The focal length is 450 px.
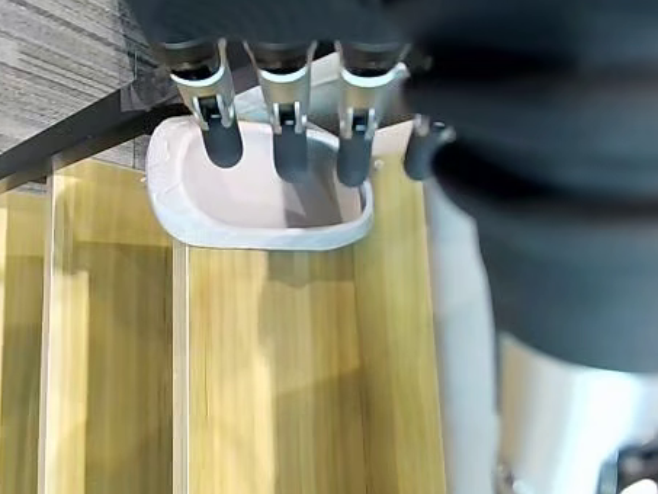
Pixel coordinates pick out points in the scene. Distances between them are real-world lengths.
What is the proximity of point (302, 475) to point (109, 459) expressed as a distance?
0.571 ft

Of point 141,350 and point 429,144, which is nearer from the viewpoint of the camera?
point 429,144

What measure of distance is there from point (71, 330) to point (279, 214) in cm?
20.9

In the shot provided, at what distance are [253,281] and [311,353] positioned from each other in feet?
0.285

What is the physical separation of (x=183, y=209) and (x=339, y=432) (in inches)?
9.53

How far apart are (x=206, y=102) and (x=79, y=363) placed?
0.328m

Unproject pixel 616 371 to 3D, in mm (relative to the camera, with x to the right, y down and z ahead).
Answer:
(40, 17, 61)

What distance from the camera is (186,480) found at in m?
0.268

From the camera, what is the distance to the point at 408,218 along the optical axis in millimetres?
394

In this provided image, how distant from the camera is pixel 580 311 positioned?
59 mm

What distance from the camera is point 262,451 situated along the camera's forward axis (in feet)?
1.037

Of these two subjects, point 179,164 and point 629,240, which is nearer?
point 629,240

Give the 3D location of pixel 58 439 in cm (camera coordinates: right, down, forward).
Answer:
(-21.1, 15.1, 37.4)

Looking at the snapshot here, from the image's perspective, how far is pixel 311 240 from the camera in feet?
1.084

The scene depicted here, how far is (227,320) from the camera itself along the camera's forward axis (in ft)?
0.976

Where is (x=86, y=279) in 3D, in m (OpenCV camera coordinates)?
(-0.203, 0.027, 0.395)

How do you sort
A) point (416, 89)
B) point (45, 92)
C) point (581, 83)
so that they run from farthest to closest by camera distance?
point (45, 92) > point (416, 89) > point (581, 83)

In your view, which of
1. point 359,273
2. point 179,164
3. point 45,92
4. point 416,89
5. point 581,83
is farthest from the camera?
point 45,92

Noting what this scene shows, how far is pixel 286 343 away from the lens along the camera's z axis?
1.133ft

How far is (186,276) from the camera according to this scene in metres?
0.272

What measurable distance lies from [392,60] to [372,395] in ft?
1.145

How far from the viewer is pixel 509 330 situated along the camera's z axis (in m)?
0.068

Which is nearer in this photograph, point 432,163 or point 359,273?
point 432,163
